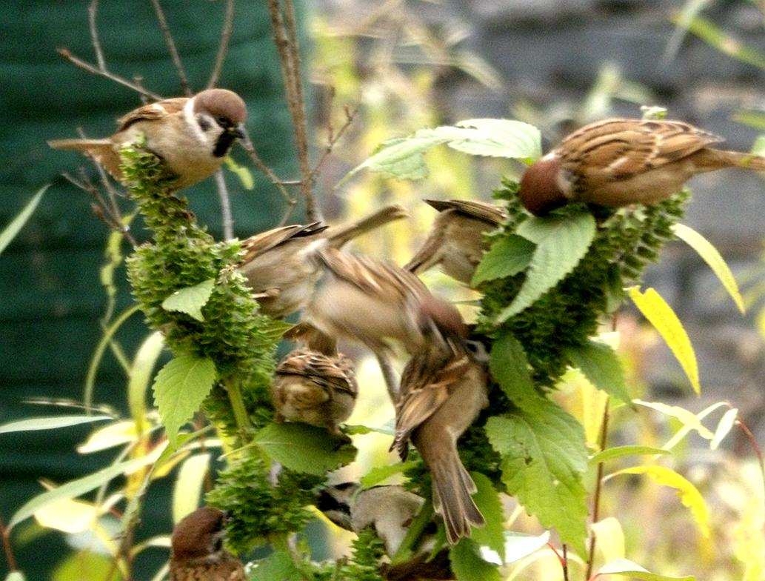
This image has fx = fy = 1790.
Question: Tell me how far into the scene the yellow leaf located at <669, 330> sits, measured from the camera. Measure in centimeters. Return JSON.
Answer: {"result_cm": 110.0}

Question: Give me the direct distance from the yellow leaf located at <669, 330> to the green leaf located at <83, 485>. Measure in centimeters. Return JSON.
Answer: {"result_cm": 36.7}

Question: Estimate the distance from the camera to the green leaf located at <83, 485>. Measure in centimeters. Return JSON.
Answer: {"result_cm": 106.8}

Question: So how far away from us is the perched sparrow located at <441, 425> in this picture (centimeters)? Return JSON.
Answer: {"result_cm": 96.4}

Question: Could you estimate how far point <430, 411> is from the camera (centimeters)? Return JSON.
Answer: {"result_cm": 95.9}

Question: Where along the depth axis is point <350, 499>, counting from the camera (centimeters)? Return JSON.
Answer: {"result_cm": 102.9}

